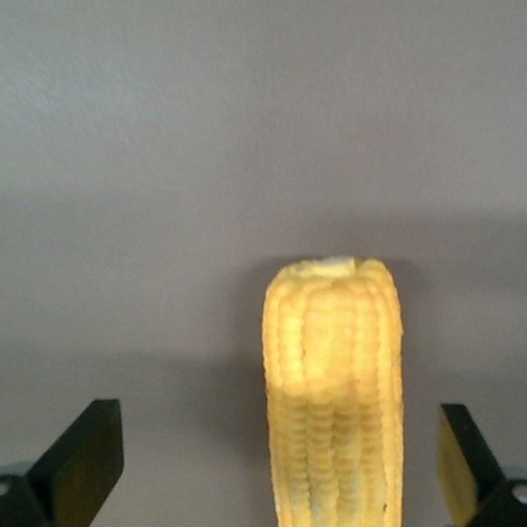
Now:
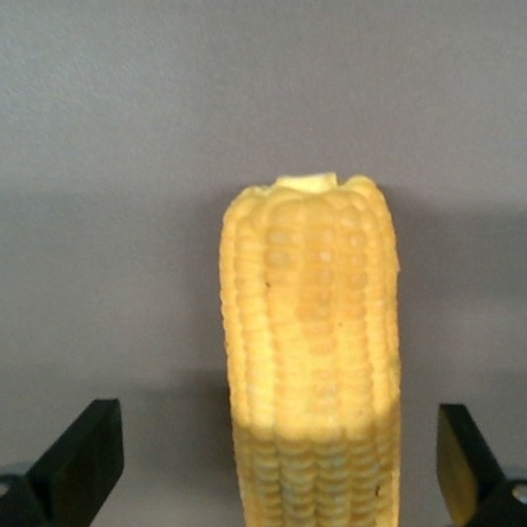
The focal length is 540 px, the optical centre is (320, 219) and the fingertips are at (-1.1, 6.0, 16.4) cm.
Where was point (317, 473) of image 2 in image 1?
[339, 493]
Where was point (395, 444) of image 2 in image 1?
[399, 470]
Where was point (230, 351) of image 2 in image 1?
[270, 397]
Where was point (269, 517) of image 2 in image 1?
[300, 525]
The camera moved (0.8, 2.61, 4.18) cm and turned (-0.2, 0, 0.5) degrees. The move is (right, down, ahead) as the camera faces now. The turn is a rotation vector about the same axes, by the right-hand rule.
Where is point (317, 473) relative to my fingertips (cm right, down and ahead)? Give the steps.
In image 1: (339, 493)
Lens distortion: small, but the parallax is too slight for a reliable depth
Estimated depth ≈ 13.9 cm
Right of the camera = (x - centre x) · depth / focal length = (317 - 320) · 13.9 / 540 = -0.1 cm
Down from the camera = (y - centre y) · depth / focal length = (473 - 219) · 13.9 / 540 = 6.5 cm
Offset = (right, down, depth) - fingertips = (-0.1, 6.5, 13.9) - (-1.1, 6.0, 16.4) = (1.0, 0.5, -2.5) cm
Would the fingertips close on that exact spot? maybe
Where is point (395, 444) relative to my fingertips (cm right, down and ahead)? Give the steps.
In image 1: (399, 470)
Lens distortion: small
Without the rotation = (399, 470) rotated by (0.2, 0, -0.5) degrees = (401, 467)
Shift in y = 467 - 444 = 23 px
Pixels from centre = 467 - 219 = 248 px
Depth = (focal length · move down - pixels from centre · move ahead) / shift = (540 · 2.61 - 248 · 4.18) / 23 = (1409.4 - 1036.64) / 23 = 372.76 / 23 = 16.2 cm
Right of the camera = (x - centre x) · depth / focal length = (395 - 320) · 16.2 / 540 = 2.2 cm
Down from the camera = (y - centre y) · depth / focal length = (444 - 219) · 16.2 / 540 = 6.8 cm
Offset = (right, down, depth) - fingertips = (2.2, 6.8, 16.2) - (-1.1, 6.0, 16.4) = (3.3, 0.8, -0.2) cm
Would the fingertips close on that exact spot? maybe
